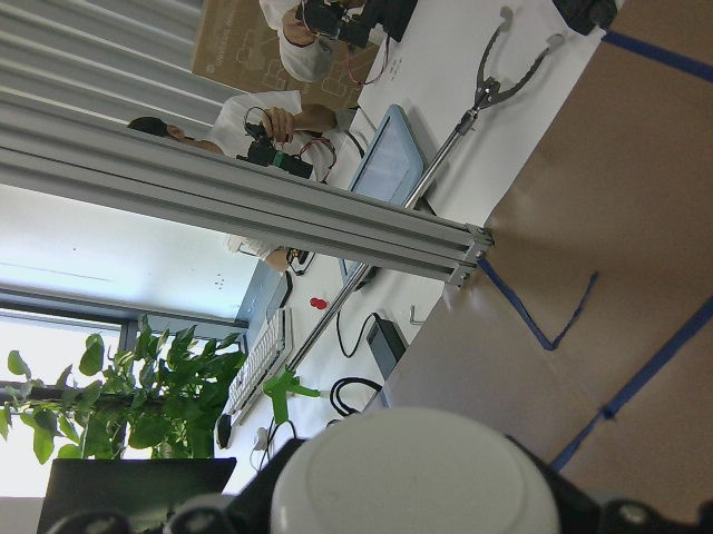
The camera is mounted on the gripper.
Q: At what distance from the camera does point [674, 288] appear? [inches] A rough figure will do.
A: 15 in
Q: Give me the depth of point [553, 412]. [inches] A rough figure will do.
A: 18 in
Q: Can you tell if point [612, 298] is closer to the camera than point [284, 329]? (Y/N)
A: Y
Q: I'd like the distance from the camera to point [237, 450]. [inches] A rough figure will do.
A: 57 in
Q: Which of the two, point [625, 175] or point [254, 39], is further from the camera?
A: point [254, 39]
Q: For the log: distance between point [625, 175] and point [674, 288]? [inches] A rough figure will do.
A: 4 in
Q: How far are point [612, 298] and point [284, 329] from each other? [inches] A rough figure will do.
A: 37 in
